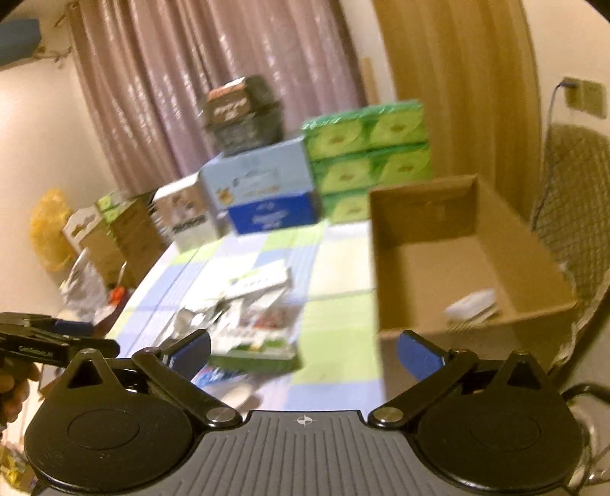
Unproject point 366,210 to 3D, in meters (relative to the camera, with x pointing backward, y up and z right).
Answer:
(-0.626, 0.118, 0.145)

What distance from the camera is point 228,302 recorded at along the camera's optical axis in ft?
1.666

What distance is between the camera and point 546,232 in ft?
2.028

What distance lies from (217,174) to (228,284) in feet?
0.959

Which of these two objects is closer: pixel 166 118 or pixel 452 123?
pixel 452 123

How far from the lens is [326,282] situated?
0.515 meters

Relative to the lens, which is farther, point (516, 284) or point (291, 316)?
point (291, 316)

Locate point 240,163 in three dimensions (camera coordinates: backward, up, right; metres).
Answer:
(-0.633, 0.233, -0.147)

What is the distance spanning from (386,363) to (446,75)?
763 millimetres

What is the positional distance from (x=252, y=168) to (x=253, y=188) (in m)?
0.053

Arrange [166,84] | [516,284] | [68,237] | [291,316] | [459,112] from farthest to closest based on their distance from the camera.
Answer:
[166,84] > [68,237] > [459,112] > [291,316] > [516,284]

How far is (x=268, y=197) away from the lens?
2.212 feet

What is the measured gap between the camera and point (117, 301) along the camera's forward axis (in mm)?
1060

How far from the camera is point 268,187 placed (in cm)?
65.7

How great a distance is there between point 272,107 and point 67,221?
1425mm

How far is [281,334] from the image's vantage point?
401 millimetres

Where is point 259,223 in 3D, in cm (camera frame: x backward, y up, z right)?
(-72.1, 10.1, -11.0)

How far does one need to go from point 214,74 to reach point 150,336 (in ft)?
4.710

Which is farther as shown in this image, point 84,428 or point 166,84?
point 166,84

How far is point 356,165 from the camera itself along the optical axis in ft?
1.879

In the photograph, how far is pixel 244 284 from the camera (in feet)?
1.752

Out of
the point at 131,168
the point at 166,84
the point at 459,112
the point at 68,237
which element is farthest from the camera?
the point at 131,168

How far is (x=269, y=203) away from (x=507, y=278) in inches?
21.27
